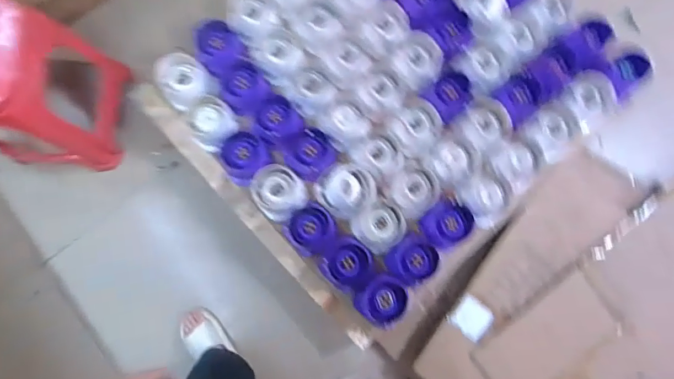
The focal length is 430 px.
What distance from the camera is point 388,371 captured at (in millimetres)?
1245

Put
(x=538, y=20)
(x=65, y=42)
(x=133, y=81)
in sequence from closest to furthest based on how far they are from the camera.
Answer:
(x=65, y=42)
(x=538, y=20)
(x=133, y=81)

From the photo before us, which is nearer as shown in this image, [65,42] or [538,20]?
[65,42]

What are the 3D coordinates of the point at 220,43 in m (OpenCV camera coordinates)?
(-0.327, -0.410, 1.214)

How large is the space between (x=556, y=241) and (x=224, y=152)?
0.968m

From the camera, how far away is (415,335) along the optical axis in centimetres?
126.3

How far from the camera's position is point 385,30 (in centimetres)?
123.3

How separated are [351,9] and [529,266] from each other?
888 millimetres

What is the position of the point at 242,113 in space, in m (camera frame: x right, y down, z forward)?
(-0.260, -0.212, 1.201)

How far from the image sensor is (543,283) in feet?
4.022

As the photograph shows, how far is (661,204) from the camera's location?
1.241 metres

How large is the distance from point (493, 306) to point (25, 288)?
1.380 metres

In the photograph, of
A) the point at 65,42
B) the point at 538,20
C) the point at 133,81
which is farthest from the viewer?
the point at 133,81

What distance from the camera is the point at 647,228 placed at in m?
1.297

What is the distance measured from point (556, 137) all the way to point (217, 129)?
0.943 m

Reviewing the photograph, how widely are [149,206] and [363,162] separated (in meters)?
0.704

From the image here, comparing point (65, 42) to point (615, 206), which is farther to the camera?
point (615, 206)

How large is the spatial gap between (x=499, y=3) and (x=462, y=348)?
3.224ft

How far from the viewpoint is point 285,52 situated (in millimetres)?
1233

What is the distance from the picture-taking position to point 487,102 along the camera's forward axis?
1229 mm

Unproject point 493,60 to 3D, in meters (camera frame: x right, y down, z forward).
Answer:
(0.444, -0.368, 1.232)

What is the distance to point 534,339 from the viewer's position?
130.2 centimetres
